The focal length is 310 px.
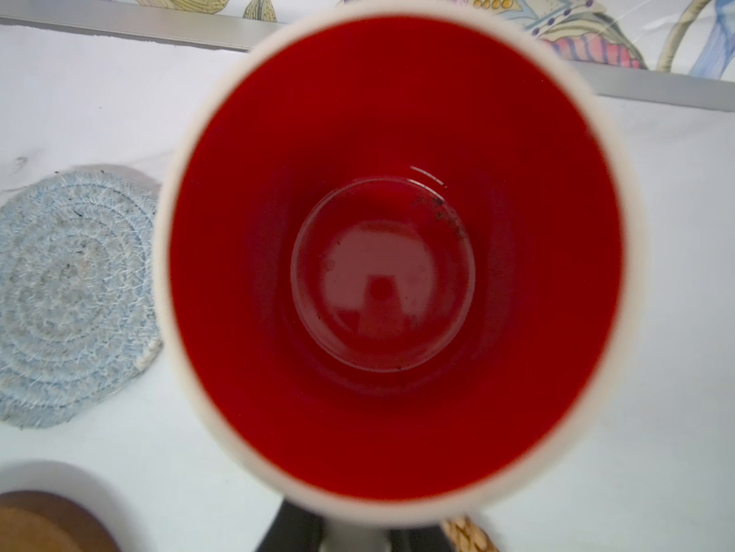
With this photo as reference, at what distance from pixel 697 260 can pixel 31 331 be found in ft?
0.98

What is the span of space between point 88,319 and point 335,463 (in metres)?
0.14

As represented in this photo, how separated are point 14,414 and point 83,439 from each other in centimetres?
2.8

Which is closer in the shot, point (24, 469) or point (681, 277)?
point (24, 469)

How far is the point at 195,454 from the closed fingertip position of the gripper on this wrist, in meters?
0.08

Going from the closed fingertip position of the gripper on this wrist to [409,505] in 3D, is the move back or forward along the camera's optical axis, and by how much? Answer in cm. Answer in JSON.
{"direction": "back", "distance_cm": 4.9}

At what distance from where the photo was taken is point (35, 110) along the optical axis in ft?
0.50

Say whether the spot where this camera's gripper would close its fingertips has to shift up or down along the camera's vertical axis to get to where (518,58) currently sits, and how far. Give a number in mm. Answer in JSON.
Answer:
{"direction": "up", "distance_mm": 84}

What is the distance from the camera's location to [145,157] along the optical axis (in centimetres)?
15.0

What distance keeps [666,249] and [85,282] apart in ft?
0.87

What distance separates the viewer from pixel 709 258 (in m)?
0.15

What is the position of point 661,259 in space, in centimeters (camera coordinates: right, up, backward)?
(13.5, 0.7, -15.0)

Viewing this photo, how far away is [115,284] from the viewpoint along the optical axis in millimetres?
131

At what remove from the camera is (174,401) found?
13.0 cm

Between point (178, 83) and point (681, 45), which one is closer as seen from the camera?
point (178, 83)

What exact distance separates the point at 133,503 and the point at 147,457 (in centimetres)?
1.6

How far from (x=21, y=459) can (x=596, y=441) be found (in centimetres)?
23.9

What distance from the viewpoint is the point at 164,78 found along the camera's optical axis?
0.16 meters

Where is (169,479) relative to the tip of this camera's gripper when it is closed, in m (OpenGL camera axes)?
(-0.077, -0.030, -0.028)

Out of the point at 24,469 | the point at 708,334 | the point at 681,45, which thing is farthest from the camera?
the point at 681,45

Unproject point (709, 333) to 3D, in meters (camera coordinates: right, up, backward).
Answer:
(0.150, -0.023, -0.144)

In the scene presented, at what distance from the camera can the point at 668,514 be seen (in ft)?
0.43

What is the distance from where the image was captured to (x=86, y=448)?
4.95 inches

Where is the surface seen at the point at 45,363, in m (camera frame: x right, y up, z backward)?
(-0.137, -0.035, -0.125)

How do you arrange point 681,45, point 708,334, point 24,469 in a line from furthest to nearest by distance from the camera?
point 681,45
point 708,334
point 24,469

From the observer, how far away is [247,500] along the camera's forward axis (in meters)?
0.12

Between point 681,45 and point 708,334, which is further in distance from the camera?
point 681,45
